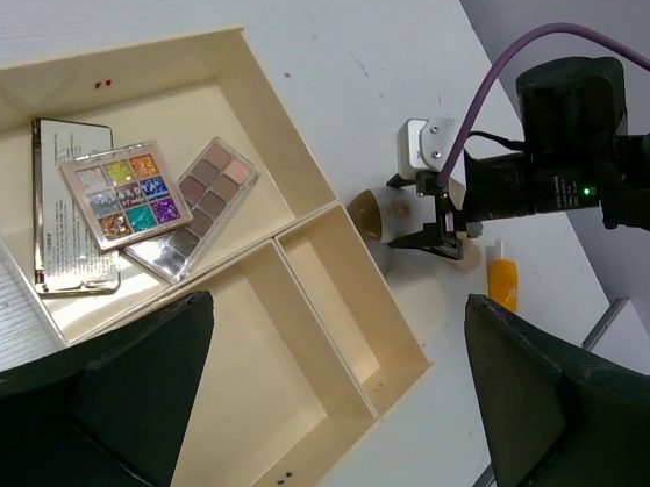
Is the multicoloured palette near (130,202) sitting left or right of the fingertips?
Left, no doubt.
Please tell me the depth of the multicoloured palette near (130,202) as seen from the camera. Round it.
I'd say 34 cm.
